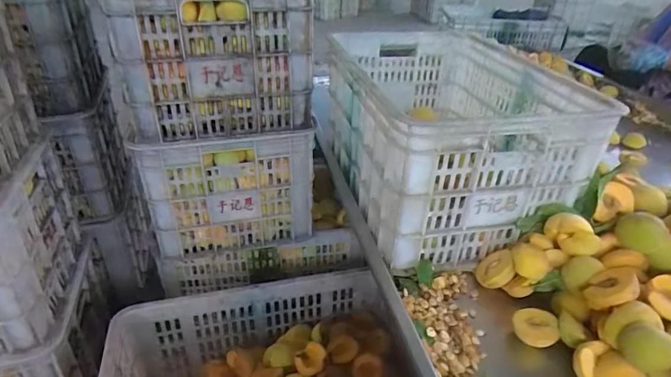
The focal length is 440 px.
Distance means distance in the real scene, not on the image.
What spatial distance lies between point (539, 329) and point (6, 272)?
76.1 cm

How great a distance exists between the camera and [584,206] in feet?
2.296

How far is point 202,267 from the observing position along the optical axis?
3.320ft

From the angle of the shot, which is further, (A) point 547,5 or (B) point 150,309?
(A) point 547,5

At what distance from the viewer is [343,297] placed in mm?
902

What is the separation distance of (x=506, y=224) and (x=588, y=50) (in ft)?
4.315

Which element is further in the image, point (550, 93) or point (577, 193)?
point (550, 93)

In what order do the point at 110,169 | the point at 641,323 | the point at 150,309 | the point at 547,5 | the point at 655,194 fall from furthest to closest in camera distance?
the point at 547,5, the point at 110,169, the point at 150,309, the point at 655,194, the point at 641,323

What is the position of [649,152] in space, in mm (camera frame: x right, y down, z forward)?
(788, -91, 1096)

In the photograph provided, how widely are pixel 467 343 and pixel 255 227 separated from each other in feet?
1.622

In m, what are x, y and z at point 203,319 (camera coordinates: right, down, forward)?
(-0.252, 0.249, 0.830)

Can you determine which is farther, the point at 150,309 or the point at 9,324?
the point at 150,309

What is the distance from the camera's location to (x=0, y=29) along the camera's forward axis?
0.695 m

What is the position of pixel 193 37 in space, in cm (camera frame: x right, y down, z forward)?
(-22.6, -24.0, 69.2)

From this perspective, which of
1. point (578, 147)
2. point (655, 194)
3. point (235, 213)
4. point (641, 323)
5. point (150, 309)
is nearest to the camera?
point (641, 323)

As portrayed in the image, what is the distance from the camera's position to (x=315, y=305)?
0.897m

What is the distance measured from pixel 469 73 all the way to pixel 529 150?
430mm

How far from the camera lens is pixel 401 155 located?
0.605 m

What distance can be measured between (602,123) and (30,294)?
89.3cm

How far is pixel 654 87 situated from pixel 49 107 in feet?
5.769

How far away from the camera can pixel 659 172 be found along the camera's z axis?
1030 mm

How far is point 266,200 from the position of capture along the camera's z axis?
0.897 meters

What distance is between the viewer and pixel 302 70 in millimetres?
846
